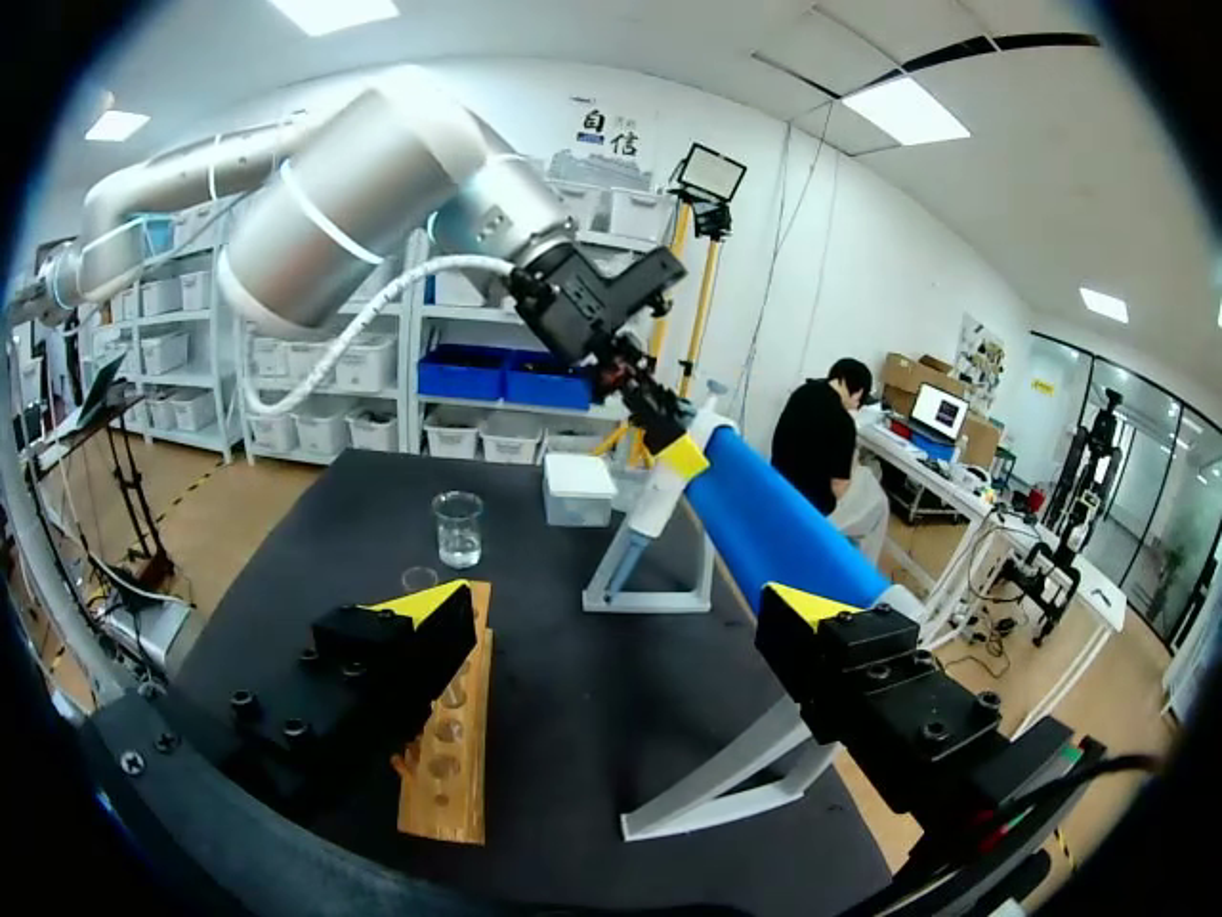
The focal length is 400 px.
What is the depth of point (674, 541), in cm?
63.2
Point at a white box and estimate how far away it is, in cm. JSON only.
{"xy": [579, 488], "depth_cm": 61.6}
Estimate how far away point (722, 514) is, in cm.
27.6
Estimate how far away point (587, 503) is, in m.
0.620
